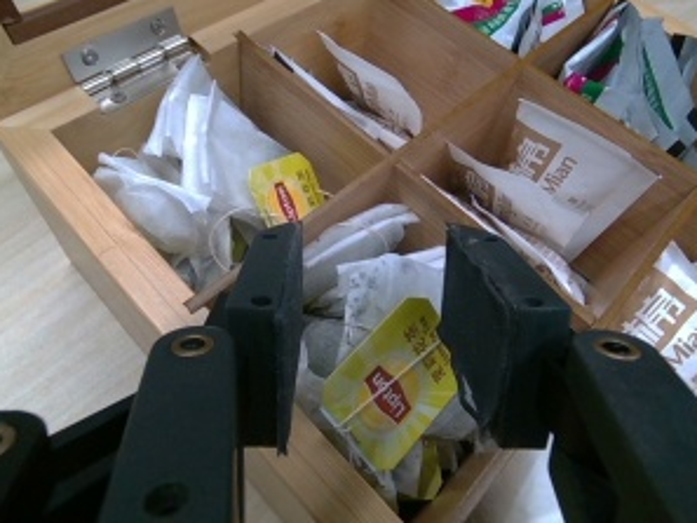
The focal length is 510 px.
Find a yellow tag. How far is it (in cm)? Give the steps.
Pixel: (390, 388)
Endpoints: (349, 434), (438, 341)
Span in the image = √((438 - 349)² + (434 - 341)²) = 129 px
Real span ≈ 2.7 cm
Distance = focal length × real span / span in the image = 510 × 2.7 / 129 = 10.7 cm
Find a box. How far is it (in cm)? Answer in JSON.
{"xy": [252, 3], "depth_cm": 18.1}
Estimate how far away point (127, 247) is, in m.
0.12
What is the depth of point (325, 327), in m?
0.13
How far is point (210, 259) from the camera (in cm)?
14.4
